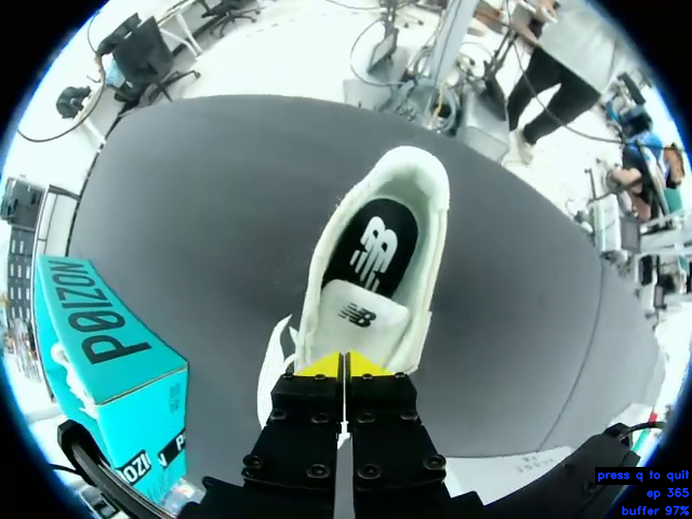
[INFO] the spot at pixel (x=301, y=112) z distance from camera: 25 cm
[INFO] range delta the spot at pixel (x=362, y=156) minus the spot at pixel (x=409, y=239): 7 cm
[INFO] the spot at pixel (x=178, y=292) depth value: 23 cm
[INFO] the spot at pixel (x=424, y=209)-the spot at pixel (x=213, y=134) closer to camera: the spot at pixel (x=424, y=209)
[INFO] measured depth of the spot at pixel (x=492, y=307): 22 cm
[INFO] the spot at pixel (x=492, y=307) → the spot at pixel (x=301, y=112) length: 34 cm
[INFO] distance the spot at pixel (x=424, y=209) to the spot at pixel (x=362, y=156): 13 cm
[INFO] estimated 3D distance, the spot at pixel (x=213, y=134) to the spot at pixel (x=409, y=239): 31 cm
